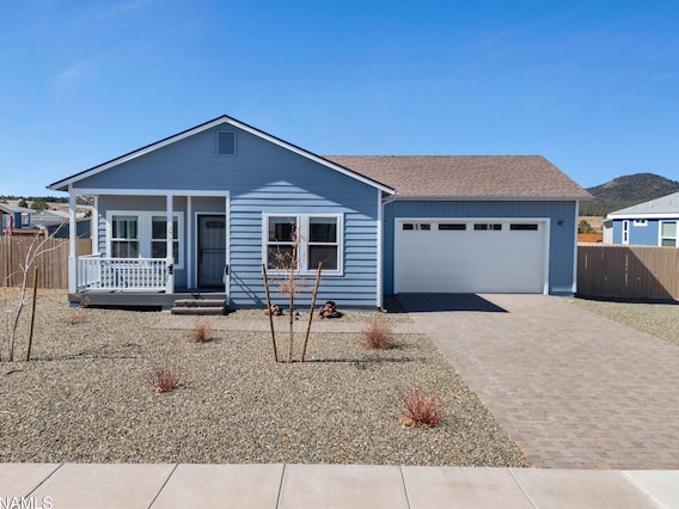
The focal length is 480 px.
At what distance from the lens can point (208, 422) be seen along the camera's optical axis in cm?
533

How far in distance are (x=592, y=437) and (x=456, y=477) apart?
187 centimetres

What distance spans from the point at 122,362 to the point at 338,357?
3467mm

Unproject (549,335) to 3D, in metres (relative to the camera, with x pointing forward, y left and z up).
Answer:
(10.16, -4.34, -1.67)

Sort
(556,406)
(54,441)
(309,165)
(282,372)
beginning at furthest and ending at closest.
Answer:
1. (309,165)
2. (282,372)
3. (556,406)
4. (54,441)

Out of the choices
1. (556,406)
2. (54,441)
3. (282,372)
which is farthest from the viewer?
(282,372)

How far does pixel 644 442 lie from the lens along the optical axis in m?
5.16

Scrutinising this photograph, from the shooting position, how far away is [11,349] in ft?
24.6

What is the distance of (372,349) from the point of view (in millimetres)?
8793

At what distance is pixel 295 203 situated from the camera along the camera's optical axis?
1233 centimetres

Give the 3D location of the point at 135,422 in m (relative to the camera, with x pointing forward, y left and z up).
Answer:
(5.30, 2.25, -1.85)

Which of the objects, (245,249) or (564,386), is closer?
(564,386)

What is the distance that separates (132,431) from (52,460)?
2.56 feet

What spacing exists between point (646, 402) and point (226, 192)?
9642 mm

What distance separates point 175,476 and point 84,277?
9.58m

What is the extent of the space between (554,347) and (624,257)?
904cm

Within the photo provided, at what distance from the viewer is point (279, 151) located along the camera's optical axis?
12.2m

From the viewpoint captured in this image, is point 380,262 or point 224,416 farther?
point 380,262

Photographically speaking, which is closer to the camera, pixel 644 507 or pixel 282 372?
pixel 644 507

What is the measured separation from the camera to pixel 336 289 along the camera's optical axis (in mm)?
12584

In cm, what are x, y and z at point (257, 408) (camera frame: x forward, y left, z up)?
(577, 98, -183)

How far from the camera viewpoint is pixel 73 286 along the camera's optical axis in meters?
11.9

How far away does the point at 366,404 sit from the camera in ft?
19.7
